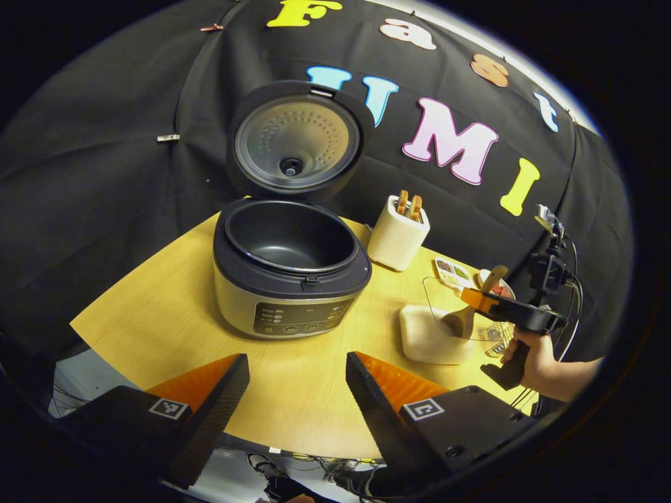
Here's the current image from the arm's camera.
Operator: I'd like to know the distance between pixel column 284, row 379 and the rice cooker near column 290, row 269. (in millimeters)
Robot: 193 millimeters
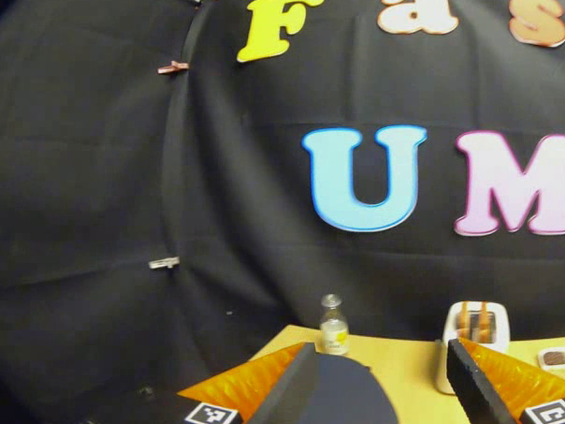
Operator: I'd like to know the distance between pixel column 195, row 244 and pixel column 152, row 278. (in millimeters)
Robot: 203 millimeters
